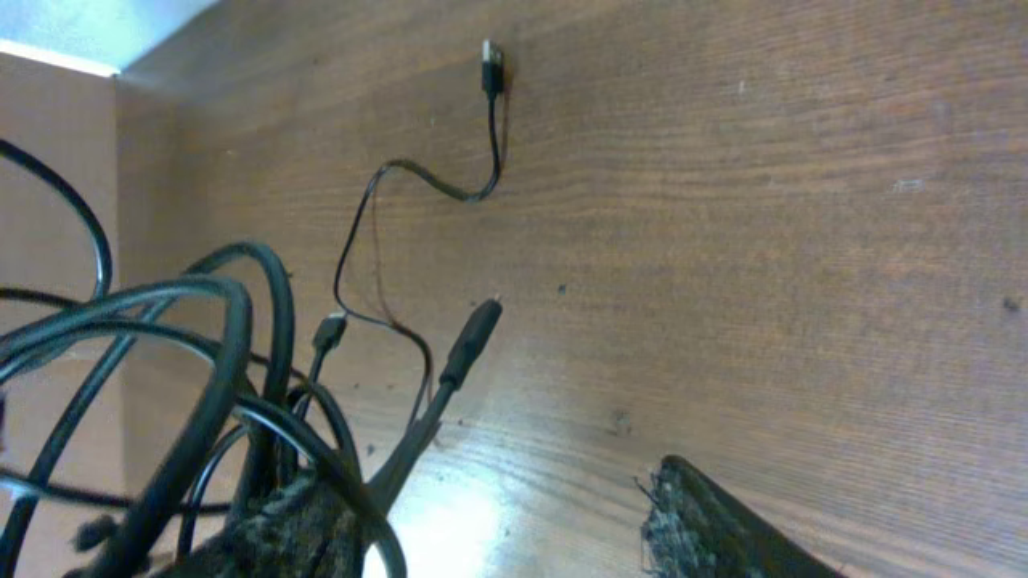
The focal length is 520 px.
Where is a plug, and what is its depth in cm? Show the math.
Location: (490, 53)
Edges: (493, 44), (493, 98)
Size in pixels = 98 - 44 = 54 px
Real size ≈ 3.4 cm
Depth = focal length * real size / size in pixels = 520 * 3.4 / 54 = 32.7 cm
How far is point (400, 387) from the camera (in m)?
0.39
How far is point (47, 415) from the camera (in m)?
0.73
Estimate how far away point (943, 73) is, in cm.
19.0
